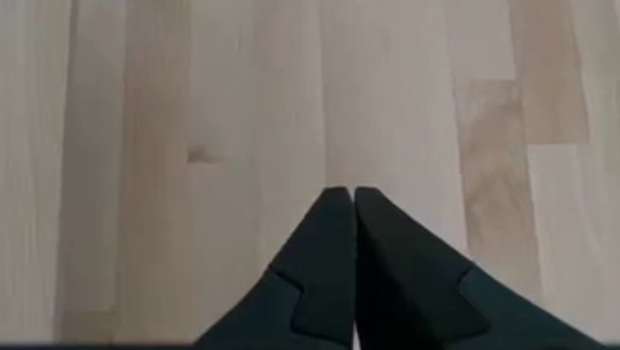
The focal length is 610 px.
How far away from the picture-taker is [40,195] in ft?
0.881

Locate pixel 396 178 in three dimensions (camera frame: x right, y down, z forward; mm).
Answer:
(59, 2, 427)

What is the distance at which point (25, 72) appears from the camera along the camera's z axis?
0.276m

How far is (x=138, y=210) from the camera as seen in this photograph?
414mm

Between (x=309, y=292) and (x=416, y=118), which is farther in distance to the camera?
(x=416, y=118)

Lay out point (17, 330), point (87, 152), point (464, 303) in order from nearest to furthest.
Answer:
point (464, 303)
point (17, 330)
point (87, 152)

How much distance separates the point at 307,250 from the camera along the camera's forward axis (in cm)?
8.1

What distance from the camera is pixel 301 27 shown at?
440mm

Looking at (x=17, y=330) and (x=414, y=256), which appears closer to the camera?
(x=414, y=256)

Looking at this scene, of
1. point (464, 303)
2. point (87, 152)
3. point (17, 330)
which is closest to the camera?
point (464, 303)

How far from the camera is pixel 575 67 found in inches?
17.54

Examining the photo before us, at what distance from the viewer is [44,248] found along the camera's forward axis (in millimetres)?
265

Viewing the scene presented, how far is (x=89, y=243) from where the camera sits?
40.9 centimetres

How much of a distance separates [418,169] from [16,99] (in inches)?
10.36

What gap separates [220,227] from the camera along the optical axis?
0.415 metres

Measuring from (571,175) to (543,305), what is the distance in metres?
0.092

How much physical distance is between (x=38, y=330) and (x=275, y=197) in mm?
191

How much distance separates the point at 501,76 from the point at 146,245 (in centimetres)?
27.7

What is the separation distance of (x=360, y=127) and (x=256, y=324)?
0.374 meters

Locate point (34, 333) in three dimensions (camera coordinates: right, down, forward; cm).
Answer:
(-11.7, 6.7, 26.0)

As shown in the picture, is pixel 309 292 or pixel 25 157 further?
pixel 25 157

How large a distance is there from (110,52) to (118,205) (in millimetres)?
111

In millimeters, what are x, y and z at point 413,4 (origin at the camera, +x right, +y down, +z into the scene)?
(76, -127, 447)
